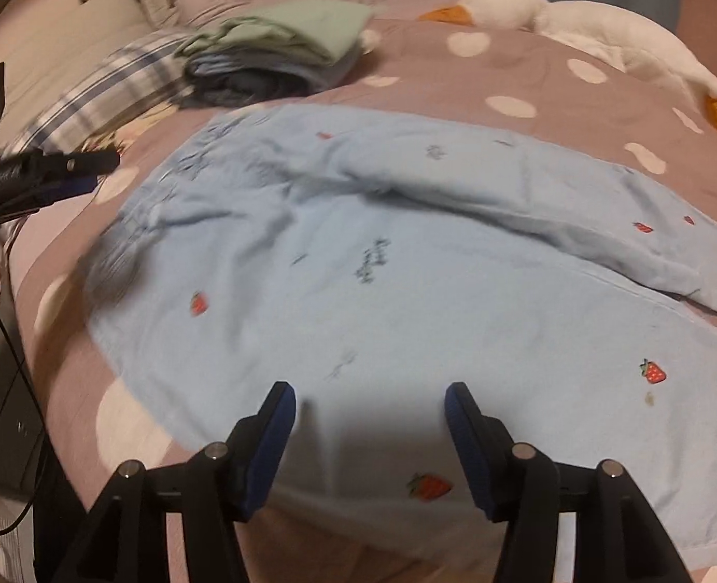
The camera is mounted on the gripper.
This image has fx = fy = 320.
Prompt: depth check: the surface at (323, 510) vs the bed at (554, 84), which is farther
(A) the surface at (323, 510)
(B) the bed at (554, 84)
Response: (B)

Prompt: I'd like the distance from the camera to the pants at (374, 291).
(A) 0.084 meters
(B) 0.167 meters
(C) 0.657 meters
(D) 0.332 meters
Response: (B)

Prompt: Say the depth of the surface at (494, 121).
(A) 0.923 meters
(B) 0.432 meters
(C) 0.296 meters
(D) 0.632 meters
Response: (C)

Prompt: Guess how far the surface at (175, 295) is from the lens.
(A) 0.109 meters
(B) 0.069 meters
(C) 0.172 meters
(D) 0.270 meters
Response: (C)

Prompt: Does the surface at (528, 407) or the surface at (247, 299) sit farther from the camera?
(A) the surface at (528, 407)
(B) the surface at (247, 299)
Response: (B)

